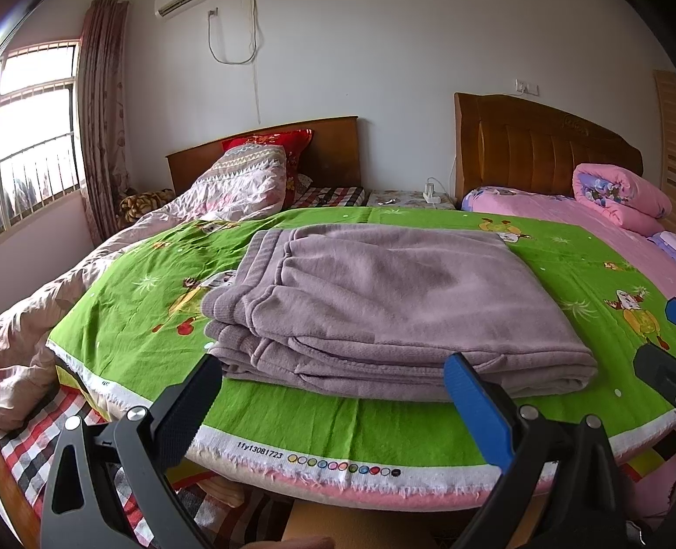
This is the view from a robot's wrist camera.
Prompt: point x=169, y=205 vs point x=117, y=373, which is further away
Use a full sentence.
Response: Given point x=169, y=205 and point x=117, y=373, the farther one from the lens is point x=169, y=205.

Prompt: What depth does the camera see point x=440, y=85 at, in meters? A rough figure will do. Tell me briefly.
Response: The camera's distance to point x=440, y=85 comes out to 1.2m.

Prompt: Could you estimate how far point x=314, y=152 is from the camera, in meters? A rough figure will do. Tell me briefly.
Response: The distance from the camera to point x=314, y=152 is 1.6m.

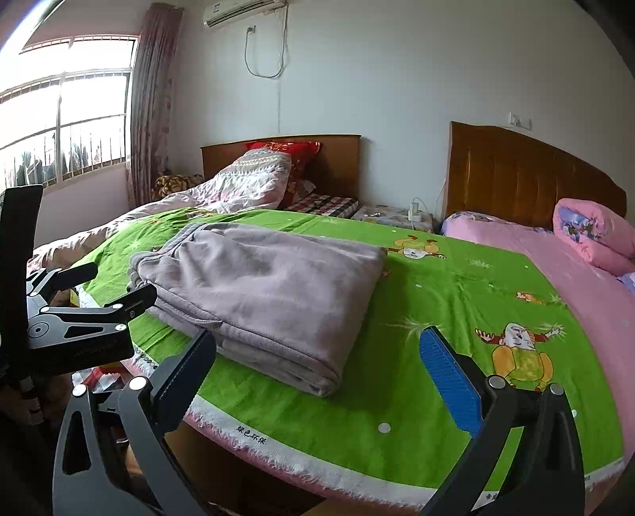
Prompt: point x=185, y=358 vs point x=355, y=146, which is further away
Use a full sentence.
Response: Given point x=185, y=358 and point x=355, y=146, the farther one from the lens is point x=355, y=146.

Prompt: What depth does the camera see point x=242, y=314 at, in meters? A rough figure will do. Tell me briefly.
Response: The camera's distance to point x=242, y=314 comes out to 0.2m.

Prompt: Could you estimate how far point x=360, y=104 is from the camera, in meters? A rough figure will do. Tell me briefly.
Response: The distance from the camera to point x=360, y=104 is 1.4m.

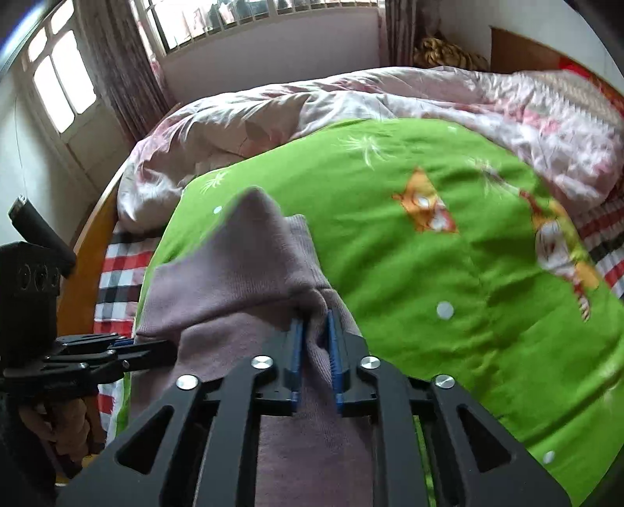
Prompt: point x=224, y=250 vs point x=302, y=185, which is further away
Use a full sentence.
Response: Given point x=224, y=250 and point x=302, y=185, the farther one from the lens is point x=302, y=185.

Prompt: What depth does the camera see point x=421, y=109 at, in meters? A rough figure will do. Tell me briefly.
Response: The camera's distance to point x=421, y=109 comes out to 0.4m.

